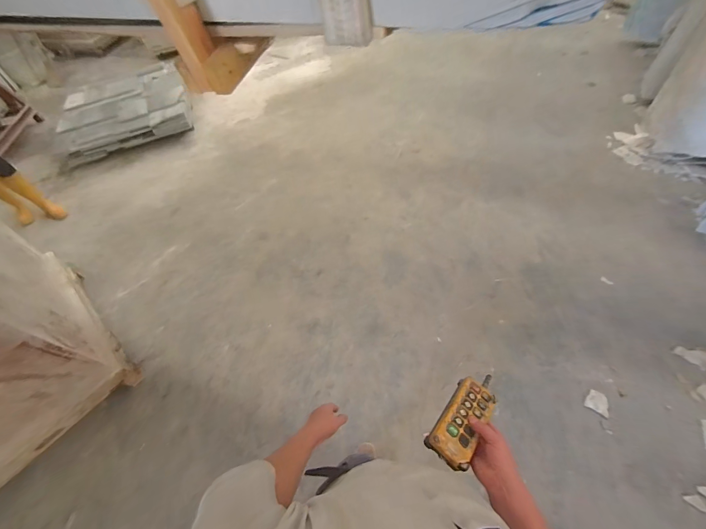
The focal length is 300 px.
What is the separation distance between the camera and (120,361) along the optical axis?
4.731 ft

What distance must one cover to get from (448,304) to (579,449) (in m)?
0.78

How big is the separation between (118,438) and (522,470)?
1.80m

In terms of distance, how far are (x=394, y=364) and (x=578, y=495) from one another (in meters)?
0.83

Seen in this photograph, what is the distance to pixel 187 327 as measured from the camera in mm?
1643

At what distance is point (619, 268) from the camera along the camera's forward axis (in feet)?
5.12

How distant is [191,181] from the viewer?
2.27m

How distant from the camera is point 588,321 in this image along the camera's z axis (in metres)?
1.55

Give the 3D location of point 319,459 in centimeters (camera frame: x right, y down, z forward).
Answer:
(-13.6, 79.3, 121.8)

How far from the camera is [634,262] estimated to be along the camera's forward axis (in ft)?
5.15

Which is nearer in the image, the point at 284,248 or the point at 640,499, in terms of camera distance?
the point at 640,499

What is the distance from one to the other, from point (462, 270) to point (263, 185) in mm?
1521

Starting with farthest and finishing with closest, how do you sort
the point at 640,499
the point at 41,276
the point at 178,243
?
the point at 178,243, the point at 41,276, the point at 640,499

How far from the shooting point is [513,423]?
127.2 cm

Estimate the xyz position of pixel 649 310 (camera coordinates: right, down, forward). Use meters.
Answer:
(1.458, 0.226, 1.475)

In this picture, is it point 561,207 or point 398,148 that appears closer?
point 561,207

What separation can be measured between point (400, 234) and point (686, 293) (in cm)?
145.6

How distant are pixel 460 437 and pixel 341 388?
928 mm

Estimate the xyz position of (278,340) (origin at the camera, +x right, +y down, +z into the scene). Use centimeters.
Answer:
(-40.0, 41.0, 161.2)

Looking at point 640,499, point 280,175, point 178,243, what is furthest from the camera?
point 280,175

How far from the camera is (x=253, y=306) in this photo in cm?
173.5

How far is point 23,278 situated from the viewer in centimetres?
124.9

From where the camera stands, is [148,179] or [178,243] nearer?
[178,243]
